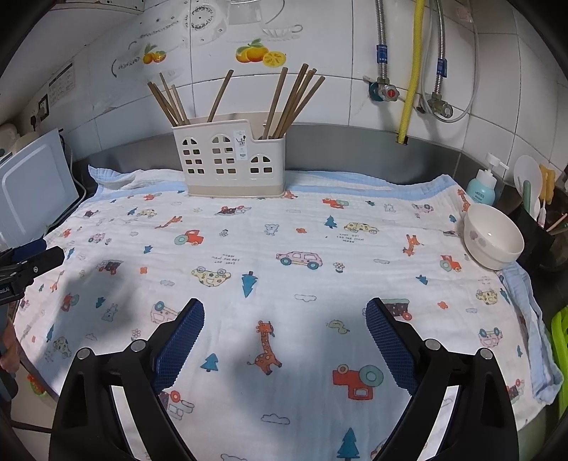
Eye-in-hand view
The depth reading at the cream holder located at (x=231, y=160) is 33 cm.
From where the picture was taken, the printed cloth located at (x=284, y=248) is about 28 cm away.
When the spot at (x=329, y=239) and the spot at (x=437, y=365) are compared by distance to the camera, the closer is the spot at (x=437, y=365).
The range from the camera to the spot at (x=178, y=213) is 35 cm.
